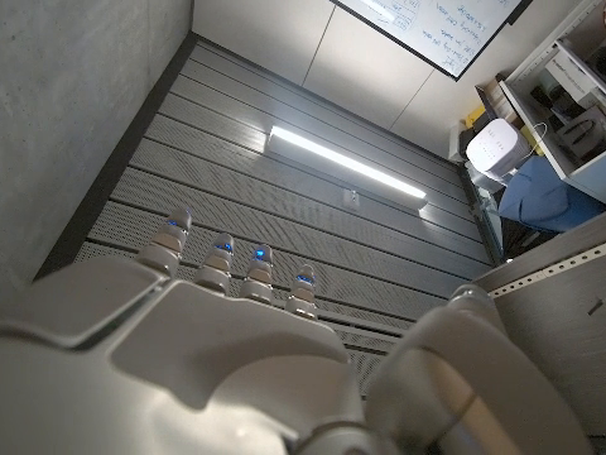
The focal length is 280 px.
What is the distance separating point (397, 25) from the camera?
1.747 meters

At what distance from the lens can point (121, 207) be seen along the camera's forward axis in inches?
49.90

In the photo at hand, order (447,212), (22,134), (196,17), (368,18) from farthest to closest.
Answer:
(447,212), (196,17), (368,18), (22,134)

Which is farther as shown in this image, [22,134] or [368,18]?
[368,18]

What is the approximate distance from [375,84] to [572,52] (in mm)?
1213

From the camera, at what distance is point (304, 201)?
173.8cm

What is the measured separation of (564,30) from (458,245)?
1420mm

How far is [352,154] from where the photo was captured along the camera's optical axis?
7.188 ft

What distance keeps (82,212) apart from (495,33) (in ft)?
7.958

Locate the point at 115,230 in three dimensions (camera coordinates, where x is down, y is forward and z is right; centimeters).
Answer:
(1.4, 120.8, -79.3)

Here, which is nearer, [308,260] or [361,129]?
[308,260]

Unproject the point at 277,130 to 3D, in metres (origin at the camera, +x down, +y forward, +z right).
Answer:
(-0.564, 1.793, -0.161)

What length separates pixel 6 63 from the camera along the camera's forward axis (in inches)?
26.47

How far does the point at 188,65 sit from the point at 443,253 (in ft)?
7.115

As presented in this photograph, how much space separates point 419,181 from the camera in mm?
2401

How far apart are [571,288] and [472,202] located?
139.0 cm

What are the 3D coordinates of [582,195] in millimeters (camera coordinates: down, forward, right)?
(-164, 1515, 1554)

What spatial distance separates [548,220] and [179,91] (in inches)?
90.89

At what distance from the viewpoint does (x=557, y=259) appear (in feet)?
4.277

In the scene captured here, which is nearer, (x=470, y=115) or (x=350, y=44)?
(x=350, y=44)

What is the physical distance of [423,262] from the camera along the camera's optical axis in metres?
1.891

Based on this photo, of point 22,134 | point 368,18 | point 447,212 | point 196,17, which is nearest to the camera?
point 22,134

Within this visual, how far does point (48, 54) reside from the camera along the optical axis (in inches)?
31.25
